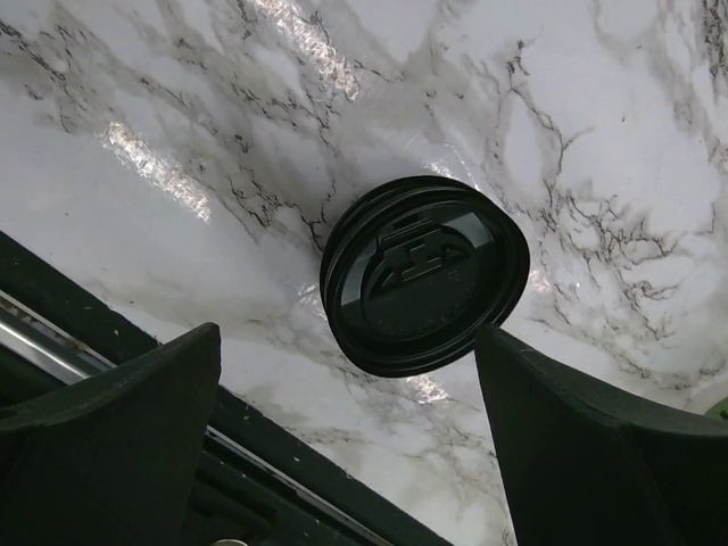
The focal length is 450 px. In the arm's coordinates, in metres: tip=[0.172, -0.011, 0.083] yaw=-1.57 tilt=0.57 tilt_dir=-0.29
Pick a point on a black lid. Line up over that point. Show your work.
Black lid: pixel (425, 262)
Spot straight below the gripper: (334, 291)
Gap right in the picture ≈ 0.040 m
Gap up in the picture ≈ 0.009 m
Picture right, in the arm's axes = (cos(yaw), sin(yaw)) = (cos(-1.57), sin(-1.57)) = (0.001, -1.000)
Picture up, in the arm's axes = (-sin(yaw), cos(yaw)) = (1.000, 0.001)
Move = gap right × picture right + gap up × picture up = 0.040 × (0.001, -1.000) + 0.009 × (1.000, 0.001) = (0.009, -0.040) m
Target = tip + move = (0.172, -0.011) + (0.009, -0.040) = (0.181, -0.051) m
Length of the move = √(0.009² + (-0.040)²) = 0.041 m
Lined up before the move (within 0.02 m)? 0.041 ≥ 0.02, so no
